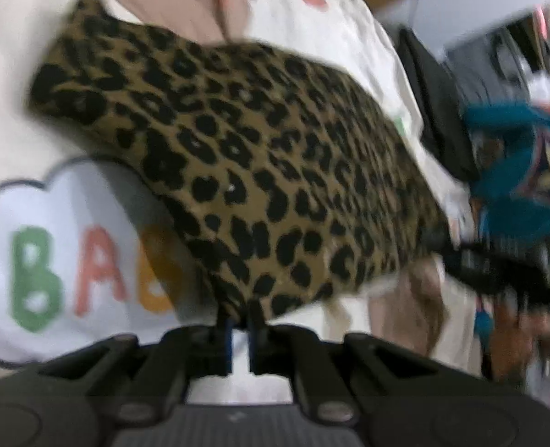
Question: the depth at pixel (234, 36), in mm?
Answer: 257

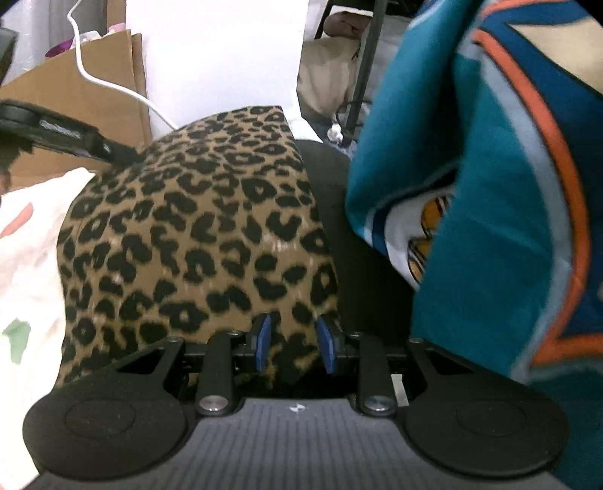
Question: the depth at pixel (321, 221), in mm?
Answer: 219

